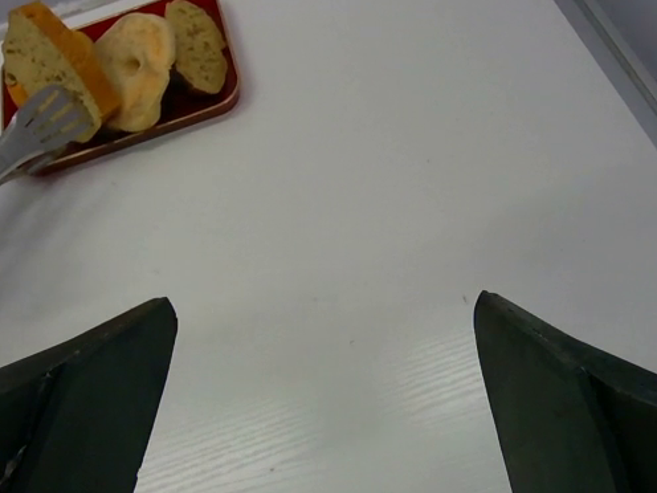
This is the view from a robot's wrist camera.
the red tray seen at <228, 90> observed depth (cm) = 49.1
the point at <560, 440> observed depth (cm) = 8.7
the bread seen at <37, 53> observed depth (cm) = 44.0
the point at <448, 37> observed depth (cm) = 48.7
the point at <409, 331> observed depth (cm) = 38.1
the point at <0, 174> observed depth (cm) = 42.1
